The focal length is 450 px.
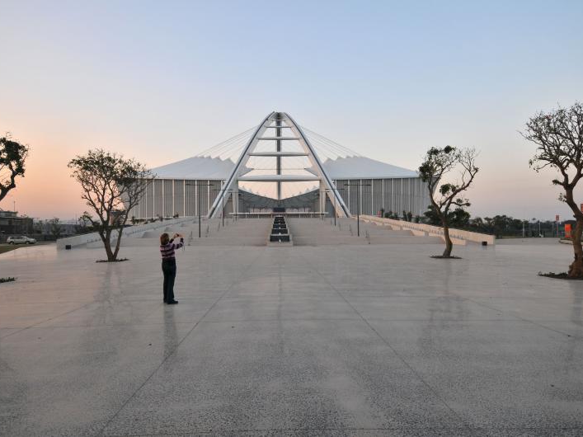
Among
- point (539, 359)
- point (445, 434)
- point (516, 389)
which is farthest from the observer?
point (539, 359)

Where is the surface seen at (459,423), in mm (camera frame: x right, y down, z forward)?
(1245, 1517, 3367)

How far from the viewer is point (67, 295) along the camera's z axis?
32.6 feet

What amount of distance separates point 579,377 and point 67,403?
4.62 metres

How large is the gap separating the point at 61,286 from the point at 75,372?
7874 millimetres

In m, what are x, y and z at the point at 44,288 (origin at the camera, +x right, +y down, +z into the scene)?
(-6.04, 1.73, 11.12)

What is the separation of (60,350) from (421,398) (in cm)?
418

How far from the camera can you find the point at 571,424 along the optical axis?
3342 mm

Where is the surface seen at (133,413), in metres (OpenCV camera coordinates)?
(-1.24, 1.53, 3.56)

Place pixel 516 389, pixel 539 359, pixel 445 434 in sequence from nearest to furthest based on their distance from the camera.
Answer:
pixel 445 434
pixel 516 389
pixel 539 359

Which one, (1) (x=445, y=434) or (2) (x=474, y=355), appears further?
(2) (x=474, y=355)

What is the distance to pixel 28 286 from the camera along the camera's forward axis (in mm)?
11677

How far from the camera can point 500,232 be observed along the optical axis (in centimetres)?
7879

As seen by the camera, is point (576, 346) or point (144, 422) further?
point (576, 346)

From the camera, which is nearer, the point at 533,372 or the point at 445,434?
the point at 445,434

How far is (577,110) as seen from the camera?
12.2 meters

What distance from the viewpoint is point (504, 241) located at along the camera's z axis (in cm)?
4546

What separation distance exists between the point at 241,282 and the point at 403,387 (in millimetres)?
8170

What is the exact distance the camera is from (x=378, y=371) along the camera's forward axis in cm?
450

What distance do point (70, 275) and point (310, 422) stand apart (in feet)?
42.6

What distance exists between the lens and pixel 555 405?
3.66 m

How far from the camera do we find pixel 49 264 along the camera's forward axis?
19.2 m

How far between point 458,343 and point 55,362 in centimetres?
464
